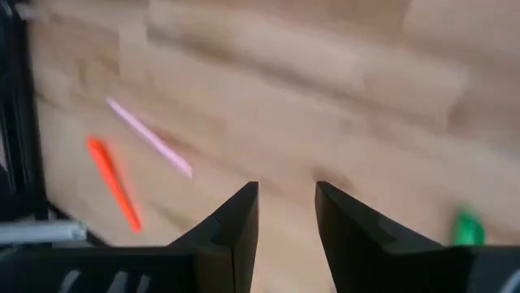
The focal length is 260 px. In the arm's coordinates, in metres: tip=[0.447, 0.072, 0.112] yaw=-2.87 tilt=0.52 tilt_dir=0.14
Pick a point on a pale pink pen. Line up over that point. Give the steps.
Pale pink pen: at (175, 159)
Going straight down, the gripper lands at: (351, 133)
Offset right in the picture ≈ -0.184 m
Offset up in the picture ≈ -0.052 m
Picture right, in the arm's axes = (cos(yaw), sin(yaw)) = (cos(-2.87), sin(-2.87)) = (-0.963, -0.268)
Picture up, in the arm's axes = (-sin(yaw), cos(yaw)) = (0.268, -0.963)
Move = offset right × picture right + offset up × picture up = -0.184 × (-0.963, -0.268) + (-0.052) × (0.268, -0.963) = (0.163, 0.099) m
Goal = tip + move = (0.447, 0.072) + (0.163, 0.099) = (0.610, 0.171) m
Length of the move = √(0.163² + 0.099²) = 0.191 m
Lined up before the move (within 0.02 m)? 0.191 ≥ 0.02, so no
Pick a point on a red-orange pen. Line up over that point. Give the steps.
Red-orange pen: at (98, 150)
Going straight down, the gripper lands at: (351, 133)
Offset right in the picture ≈ -0.309 m
Offset up in the picture ≈ -0.055 m
Picture right, in the arm's axes = (cos(yaw), sin(yaw)) = (cos(-2.87), sin(-2.87)) = (-0.963, -0.268)
Picture up, in the arm's axes = (-sin(yaw), cos(yaw)) = (0.268, -0.963)
Move = offset right × picture right + offset up × picture up = -0.309 × (-0.963, -0.268) + (-0.055) × (0.268, -0.963) = (0.283, 0.136) m
Goal = tip + move = (0.447, 0.072) + (0.283, 0.136) = (0.730, 0.208) m
Length of the move = √(0.283² + 0.136²) = 0.314 m
Lined up before the move (within 0.02 m)? 0.314 ≥ 0.02, so no
